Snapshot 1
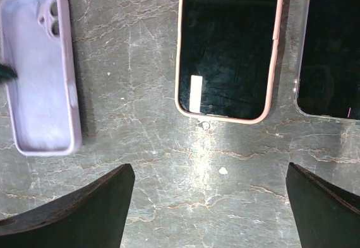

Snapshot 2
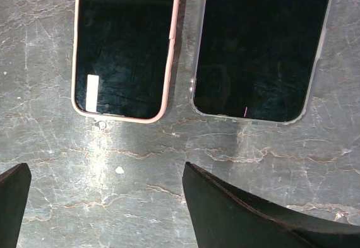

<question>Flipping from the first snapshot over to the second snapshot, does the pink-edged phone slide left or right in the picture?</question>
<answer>left</answer>
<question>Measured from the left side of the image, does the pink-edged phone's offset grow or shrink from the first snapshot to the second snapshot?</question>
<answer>shrink</answer>
